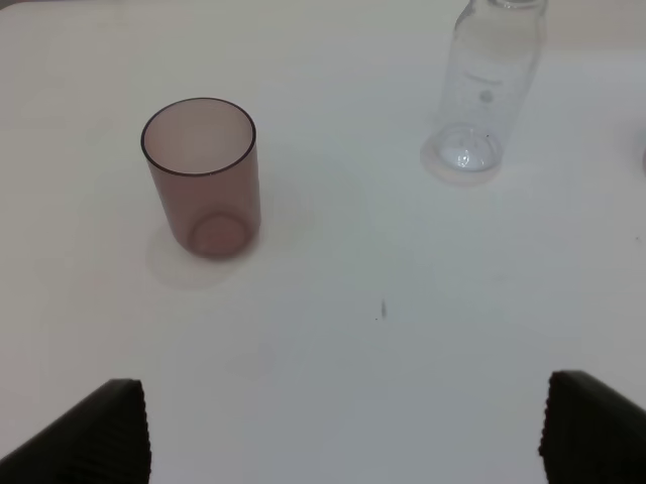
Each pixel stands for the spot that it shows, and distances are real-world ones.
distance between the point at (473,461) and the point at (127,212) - 11.3 inches
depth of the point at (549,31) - 24.0 inches
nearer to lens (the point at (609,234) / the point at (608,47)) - The point at (609,234)
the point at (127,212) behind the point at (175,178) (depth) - 3.9 inches
